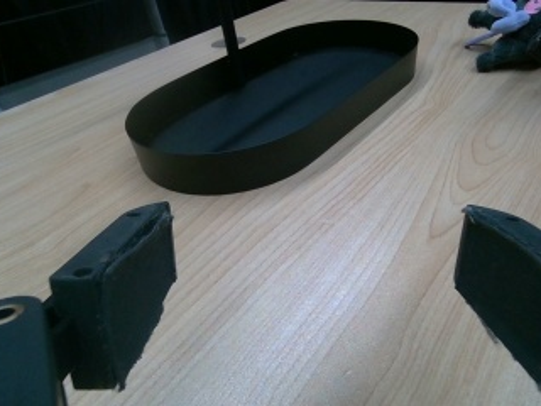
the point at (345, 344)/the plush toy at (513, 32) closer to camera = the point at (345, 344)
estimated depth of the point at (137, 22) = 150.9 cm
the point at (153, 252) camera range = 8.3 cm
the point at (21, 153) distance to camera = 32.6 cm
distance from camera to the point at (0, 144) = 34.7 cm
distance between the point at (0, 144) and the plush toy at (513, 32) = 47.8 cm
